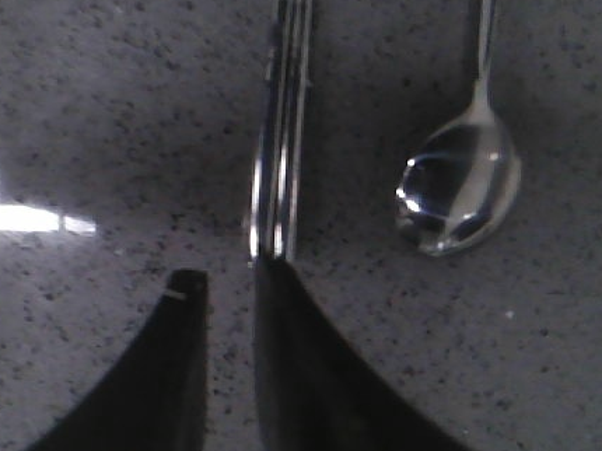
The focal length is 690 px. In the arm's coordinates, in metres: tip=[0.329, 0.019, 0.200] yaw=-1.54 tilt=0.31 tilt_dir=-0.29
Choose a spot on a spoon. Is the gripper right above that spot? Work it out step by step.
Spoon: pixel (457, 189)
Where the gripper would land: (206, 219)
Offset right in the image ~ 0.076 m
Offset up in the image ~ 0.007 m
Image right, in the arm's axes = (cos(yaw), sin(yaw)) = (cos(-1.54), sin(-1.54)) = (0.031, -1.000)
Image up, in the arm's axes = (-sin(yaw), cos(yaw)) = (1.000, 0.031)
Move = offset right * image right + offset up * image up = 0.076 * (0.031, -1.000) + 0.007 * (1.000, 0.031) = (0.009, -0.076) m
New position = tip + move = (0.329, 0.019) + (0.009, -0.076) = (0.338, -0.057) m
Length of the move = sqrt(0.009**2 + (-0.076)**2) = 0.077 m
Lined up (within 0.02 m)? 0.077 >= 0.02, so no
